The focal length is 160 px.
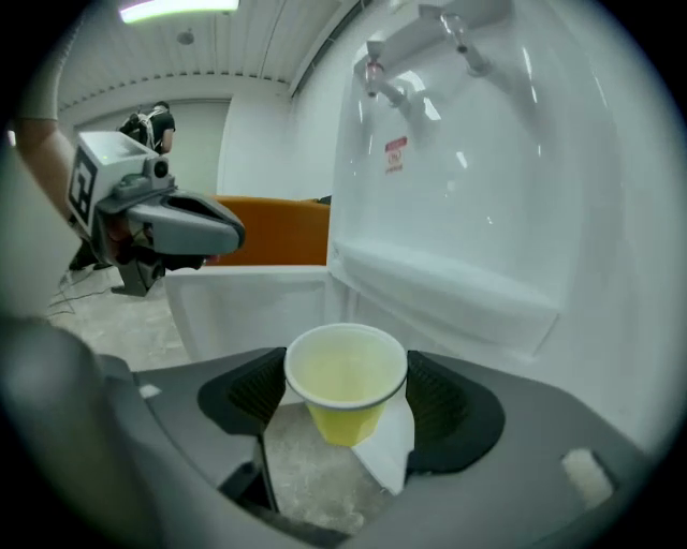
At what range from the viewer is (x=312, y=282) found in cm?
27.5

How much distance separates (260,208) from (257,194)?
2.250 metres

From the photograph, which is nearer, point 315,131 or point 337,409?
point 337,409

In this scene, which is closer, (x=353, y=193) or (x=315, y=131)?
(x=353, y=193)

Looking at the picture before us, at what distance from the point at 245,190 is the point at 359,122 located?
104.35 inches

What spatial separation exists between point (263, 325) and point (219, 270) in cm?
11.7

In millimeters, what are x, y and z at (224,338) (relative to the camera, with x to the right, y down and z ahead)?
(-212, 117, 232)

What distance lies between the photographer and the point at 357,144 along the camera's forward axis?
0.685 ft

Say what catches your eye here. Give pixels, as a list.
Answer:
- cup (345, 373)

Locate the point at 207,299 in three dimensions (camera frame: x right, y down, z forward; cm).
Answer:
(-22.0, 4.5, 20.9)

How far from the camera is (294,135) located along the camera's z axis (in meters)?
1.862

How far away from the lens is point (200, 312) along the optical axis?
20.7 cm

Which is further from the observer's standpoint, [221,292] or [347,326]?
[221,292]

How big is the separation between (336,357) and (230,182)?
2926 millimetres

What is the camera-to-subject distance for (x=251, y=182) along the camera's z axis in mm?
2096

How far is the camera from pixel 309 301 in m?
0.282

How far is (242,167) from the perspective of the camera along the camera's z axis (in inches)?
77.88

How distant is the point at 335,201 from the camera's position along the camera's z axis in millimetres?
233
